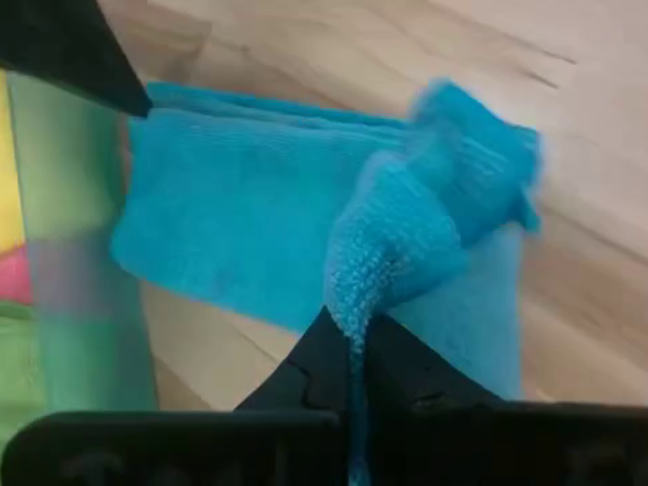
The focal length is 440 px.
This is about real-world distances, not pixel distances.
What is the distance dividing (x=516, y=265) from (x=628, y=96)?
0.242 ft

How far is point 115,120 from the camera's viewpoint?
0.782ft

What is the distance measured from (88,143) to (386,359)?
218 millimetres

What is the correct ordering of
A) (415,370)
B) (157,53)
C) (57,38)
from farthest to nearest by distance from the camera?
(157,53) → (57,38) → (415,370)

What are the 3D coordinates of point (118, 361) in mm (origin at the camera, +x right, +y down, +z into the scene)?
(-107, 61, 220)

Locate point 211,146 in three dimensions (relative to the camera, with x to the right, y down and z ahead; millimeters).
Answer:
(-54, -46, 207)

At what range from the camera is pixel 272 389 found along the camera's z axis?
0.064 meters

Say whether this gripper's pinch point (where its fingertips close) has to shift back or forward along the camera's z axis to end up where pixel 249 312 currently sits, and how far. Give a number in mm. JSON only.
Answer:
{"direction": "forward", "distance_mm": 97}

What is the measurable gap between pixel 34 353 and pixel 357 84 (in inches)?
8.19

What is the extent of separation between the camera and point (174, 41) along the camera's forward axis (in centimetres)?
23.6

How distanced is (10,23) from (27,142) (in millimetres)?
95

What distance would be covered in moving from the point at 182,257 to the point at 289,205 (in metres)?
0.063

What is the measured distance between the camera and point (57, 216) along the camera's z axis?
217 mm

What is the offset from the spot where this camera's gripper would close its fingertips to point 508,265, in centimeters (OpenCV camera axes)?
(6.7, -1.0, 6.4)

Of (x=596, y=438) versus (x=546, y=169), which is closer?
(x=596, y=438)

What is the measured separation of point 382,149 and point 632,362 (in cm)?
12.3

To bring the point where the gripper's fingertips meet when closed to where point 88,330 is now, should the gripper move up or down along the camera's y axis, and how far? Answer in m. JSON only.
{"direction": "down", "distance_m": 0.025}

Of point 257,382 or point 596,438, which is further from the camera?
point 257,382

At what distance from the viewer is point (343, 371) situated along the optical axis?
71 millimetres

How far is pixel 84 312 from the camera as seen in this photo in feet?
0.702

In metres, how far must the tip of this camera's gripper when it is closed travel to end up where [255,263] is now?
0.103

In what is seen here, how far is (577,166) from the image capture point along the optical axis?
0.567 ft

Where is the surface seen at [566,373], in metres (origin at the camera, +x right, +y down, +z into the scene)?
(0.093, 0.050, 0.173)

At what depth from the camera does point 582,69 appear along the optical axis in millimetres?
173

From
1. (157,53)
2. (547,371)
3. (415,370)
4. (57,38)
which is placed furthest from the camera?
(157,53)

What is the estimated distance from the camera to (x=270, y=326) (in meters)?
0.215
